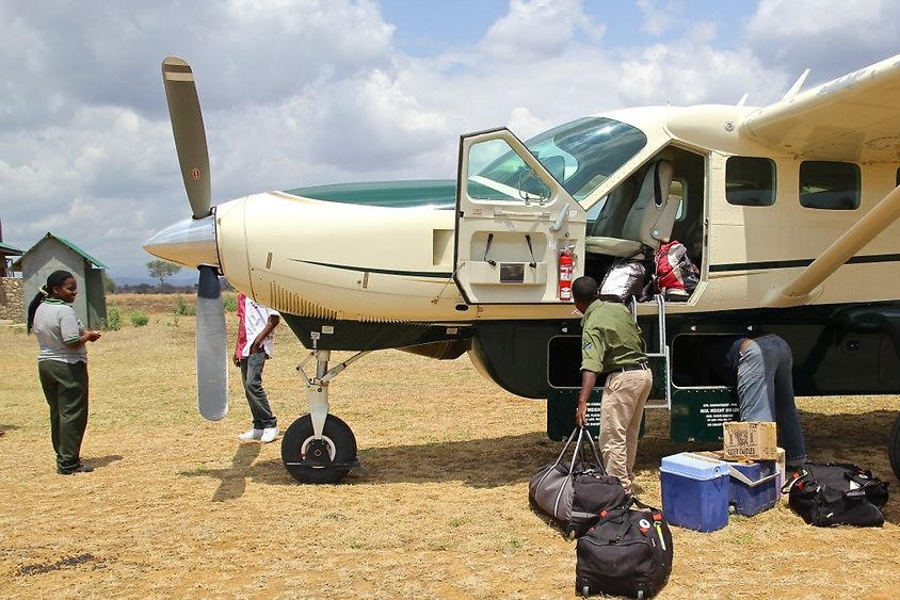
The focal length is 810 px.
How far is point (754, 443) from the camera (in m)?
5.719
